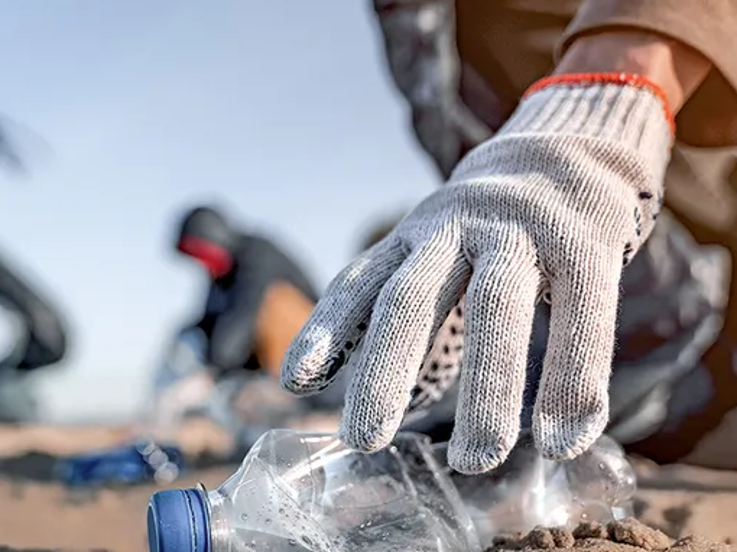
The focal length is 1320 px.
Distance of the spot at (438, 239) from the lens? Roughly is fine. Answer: 527 millimeters
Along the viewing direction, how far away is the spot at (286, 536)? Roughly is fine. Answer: 554 millimeters
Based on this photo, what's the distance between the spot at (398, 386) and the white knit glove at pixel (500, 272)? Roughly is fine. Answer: 59 millimeters
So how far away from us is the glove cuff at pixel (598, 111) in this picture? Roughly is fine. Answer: 553 millimeters
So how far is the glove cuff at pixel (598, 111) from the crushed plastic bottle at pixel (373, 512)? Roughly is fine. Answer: 195 millimeters
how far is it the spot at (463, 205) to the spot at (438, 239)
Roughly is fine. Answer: 20 millimeters
